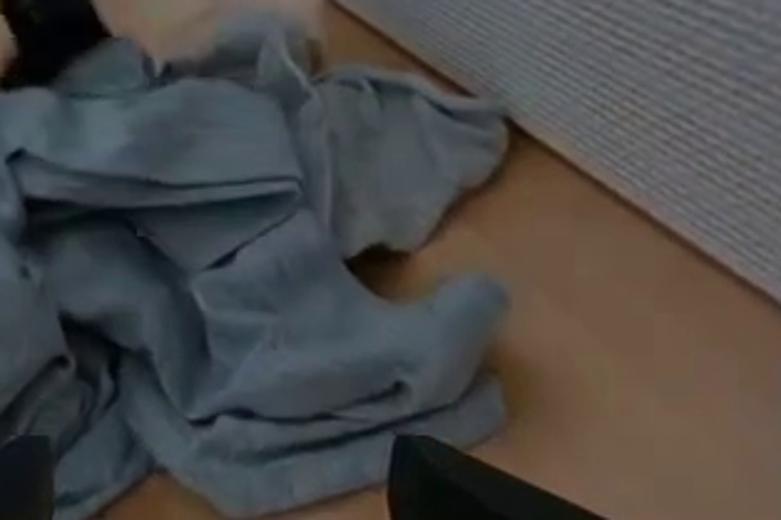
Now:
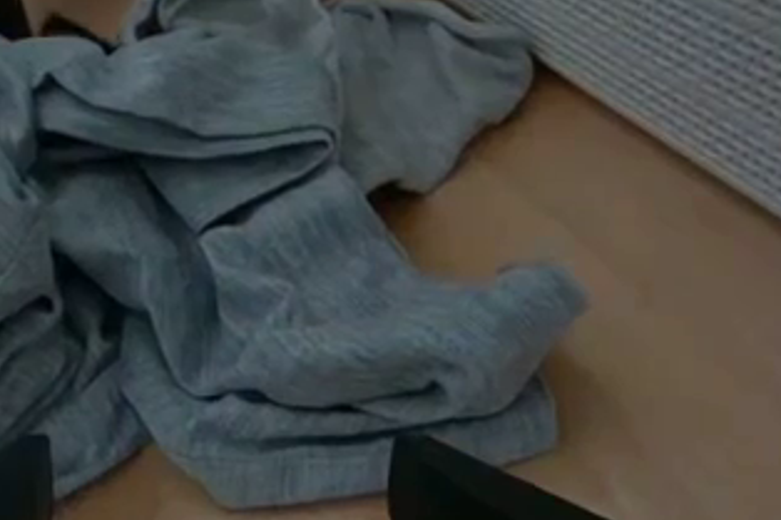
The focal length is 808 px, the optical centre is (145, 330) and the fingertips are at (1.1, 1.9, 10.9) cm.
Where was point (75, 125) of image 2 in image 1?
[57, 189]
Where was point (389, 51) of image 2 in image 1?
[377, 121]
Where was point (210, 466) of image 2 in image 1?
[213, 481]
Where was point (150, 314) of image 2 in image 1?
[150, 353]
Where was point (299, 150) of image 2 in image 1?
[274, 200]
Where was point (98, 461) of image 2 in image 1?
[113, 485]
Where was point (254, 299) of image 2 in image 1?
[241, 333]
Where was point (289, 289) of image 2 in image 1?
[272, 321]
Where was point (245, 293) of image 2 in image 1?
[233, 328]
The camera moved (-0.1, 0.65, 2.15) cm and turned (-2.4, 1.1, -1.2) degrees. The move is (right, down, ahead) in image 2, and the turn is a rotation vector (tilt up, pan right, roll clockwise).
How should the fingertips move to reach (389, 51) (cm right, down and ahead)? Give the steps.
Same point in image 1: (377, 121)
Lens distortion: small
With the camera's turn undone = (377, 121) rotated by (2.4, -1.1, 1.2) degrees = (368, 91)
Parallax in y = 91 - 51 = 40 px
Pixels from centre = 91 - 330 = -239 px
Depth = (focal length * move down - pixels from centre * move ahead) / parallax = (808 * 0.65 - (-239) * 2.15) / 40 = (525.2 - (-513.85)) / 40 = 1039.05 / 40 = 26.0 cm
Right of the camera = (x - centre x) * depth / focal length = (389 - 145) * 26.0 / 808 = 7.9 cm
Down from the camera = (y - centre y) * depth / focal length = (51 - 330) * 26.0 / 808 = -9.0 cm
From the fingertips = (right, down, depth) - fingertips = (7.9, -9.0, 26.0) - (1.1, 1.9, 10.9) = (6.8, -10.9, 15.1) cm
Between the fingers? no
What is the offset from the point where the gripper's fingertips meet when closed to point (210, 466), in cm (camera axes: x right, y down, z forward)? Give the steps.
Same point in image 1: (213, 481)
Lens distortion: too large to triangulate
Depth by eye ~ 20.6 cm
Right of the camera = (x - centre x) * depth / focal length = (210 - 145) * 20.6 / 808 = 1.7 cm
Down from the camera = (y - centre y) * depth / focal length = (466 - 330) * 20.6 / 808 = 3.5 cm
From the fingertips = (right, down, depth) - fingertips = (1.7, 3.5, 20.6) - (1.1, 1.9, 10.9) = (0.6, 1.6, 9.7) cm
Between the fingers? no
